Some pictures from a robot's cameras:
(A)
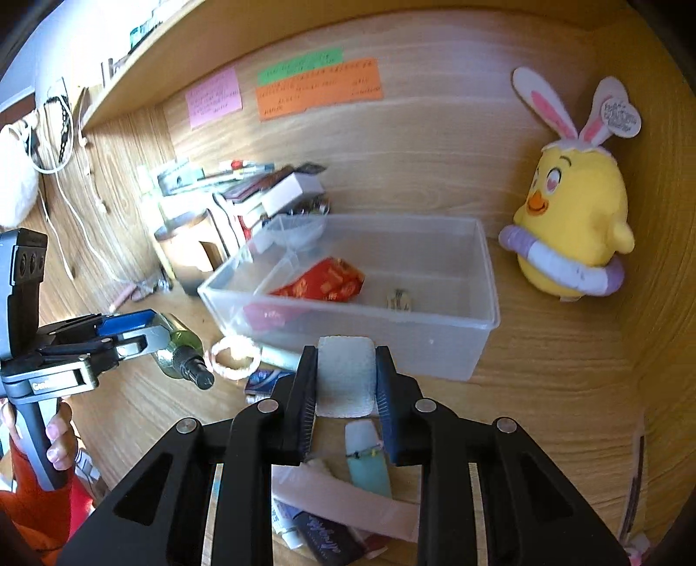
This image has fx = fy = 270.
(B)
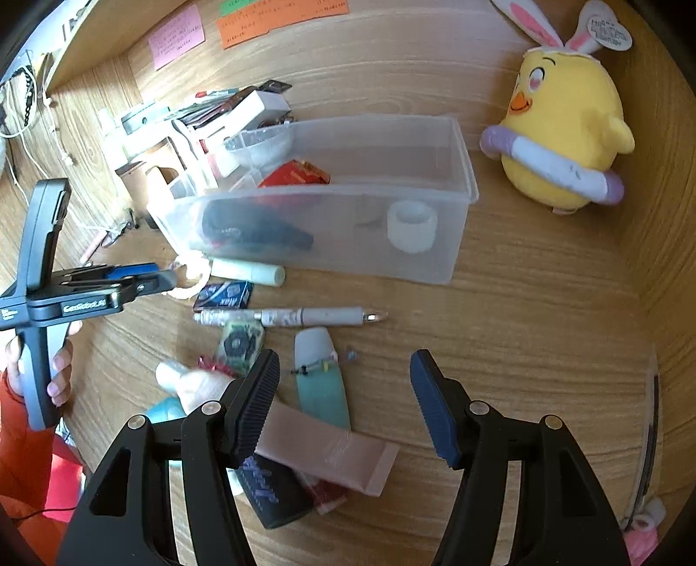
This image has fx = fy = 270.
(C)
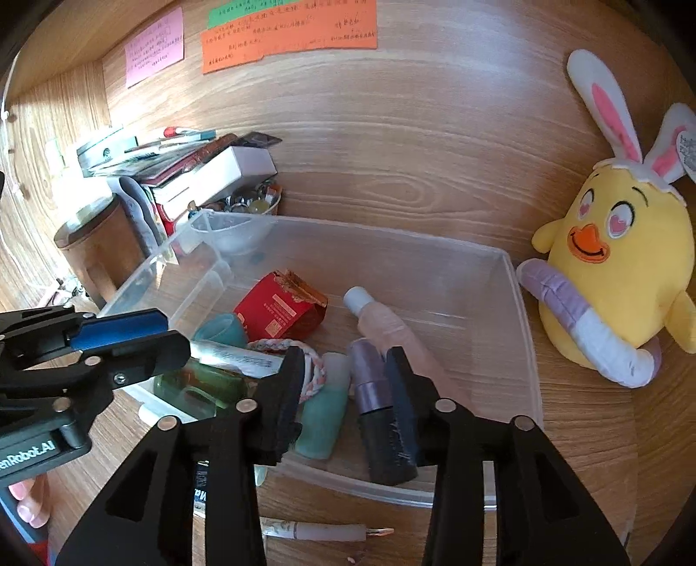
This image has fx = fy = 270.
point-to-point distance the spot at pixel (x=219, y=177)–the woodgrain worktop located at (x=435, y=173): 21.4 cm
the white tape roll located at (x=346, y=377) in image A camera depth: 10.5 cm
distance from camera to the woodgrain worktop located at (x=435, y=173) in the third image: 24.1 cm
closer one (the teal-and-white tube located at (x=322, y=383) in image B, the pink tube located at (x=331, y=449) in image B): The pink tube
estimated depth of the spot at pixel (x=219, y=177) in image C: 22.9 cm
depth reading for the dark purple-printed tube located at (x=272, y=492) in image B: 8.8 cm
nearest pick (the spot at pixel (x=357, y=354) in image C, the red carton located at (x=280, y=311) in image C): The spot at pixel (x=357, y=354) in image C
